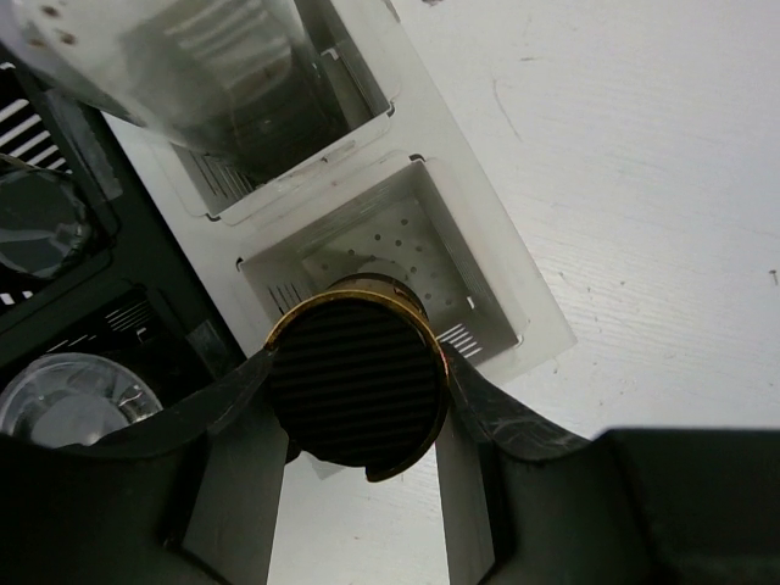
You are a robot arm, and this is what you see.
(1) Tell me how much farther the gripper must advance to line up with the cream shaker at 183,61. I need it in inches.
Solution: around 1.0 inches
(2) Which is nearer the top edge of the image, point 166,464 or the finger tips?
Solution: the finger tips
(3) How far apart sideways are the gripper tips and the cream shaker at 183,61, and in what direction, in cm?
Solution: left 3.9 centimetres
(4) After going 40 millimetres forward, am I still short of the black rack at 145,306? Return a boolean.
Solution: false
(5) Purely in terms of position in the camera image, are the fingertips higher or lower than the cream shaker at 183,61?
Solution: lower
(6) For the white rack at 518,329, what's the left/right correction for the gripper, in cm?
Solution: right 5.4 centimetres
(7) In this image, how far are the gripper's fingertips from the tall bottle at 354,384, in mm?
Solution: around 30 millimetres
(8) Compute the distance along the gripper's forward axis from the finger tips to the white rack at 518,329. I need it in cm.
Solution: around 1.7 centimetres
